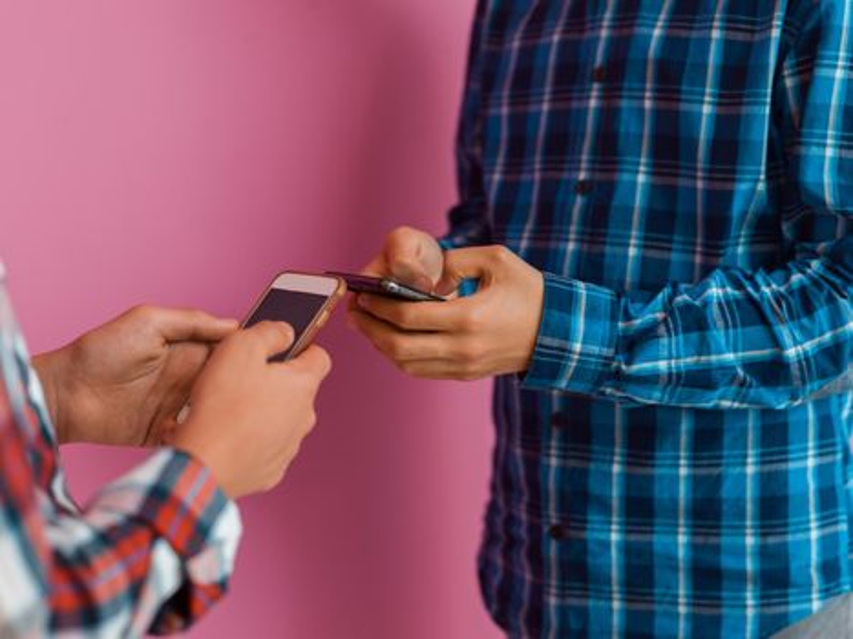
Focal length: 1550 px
Q1. i need the depth for the surface at (691,378)
A rough figure will do.
A1. 102 centimetres

Q2. Say the depth of the smartphone located at (294,311). A rough figure will do.
A2. 96 centimetres

Q3. In this picture, how far from the camera is the second smartphone located at (384,287)? A rough figure will do.
A3. 97 centimetres

Q4. Along the viewing direction, how far away is the surface at (727,265)? A rough figure will do.
A4. 107 centimetres

